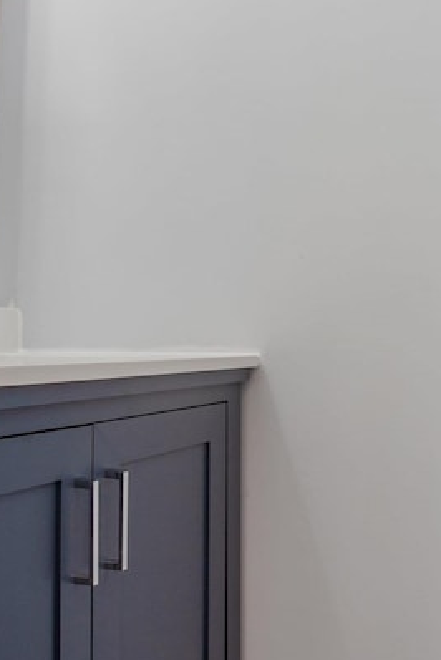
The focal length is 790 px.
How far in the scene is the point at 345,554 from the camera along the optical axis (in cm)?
126

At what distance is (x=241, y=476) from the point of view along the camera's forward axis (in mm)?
1339

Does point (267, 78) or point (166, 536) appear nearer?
point (166, 536)

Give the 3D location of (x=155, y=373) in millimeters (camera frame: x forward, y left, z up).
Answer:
(1029, 81, -55)

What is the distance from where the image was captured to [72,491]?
91cm

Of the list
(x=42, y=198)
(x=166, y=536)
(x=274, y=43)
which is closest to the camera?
(x=166, y=536)

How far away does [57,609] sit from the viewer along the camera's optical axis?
0.90 m

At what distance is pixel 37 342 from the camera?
157cm

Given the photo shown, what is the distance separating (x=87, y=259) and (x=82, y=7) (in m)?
0.49

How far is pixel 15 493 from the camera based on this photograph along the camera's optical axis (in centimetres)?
84

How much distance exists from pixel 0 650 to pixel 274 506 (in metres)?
0.59

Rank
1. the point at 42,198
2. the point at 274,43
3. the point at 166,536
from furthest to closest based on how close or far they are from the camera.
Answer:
the point at 42,198 > the point at 274,43 > the point at 166,536

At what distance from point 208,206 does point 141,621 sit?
683 mm

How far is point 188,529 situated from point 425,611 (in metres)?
0.38

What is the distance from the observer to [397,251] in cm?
122

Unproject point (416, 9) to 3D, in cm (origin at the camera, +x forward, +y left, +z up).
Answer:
(121, -31, 51)

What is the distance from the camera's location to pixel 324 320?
1.28 metres

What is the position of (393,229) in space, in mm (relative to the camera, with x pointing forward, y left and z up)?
(1222, -275, 160)

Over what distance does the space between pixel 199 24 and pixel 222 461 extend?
0.77 m

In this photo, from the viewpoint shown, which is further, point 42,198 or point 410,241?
point 42,198

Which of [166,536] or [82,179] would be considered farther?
[82,179]

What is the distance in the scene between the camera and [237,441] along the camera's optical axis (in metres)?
1.32

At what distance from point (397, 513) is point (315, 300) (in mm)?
359
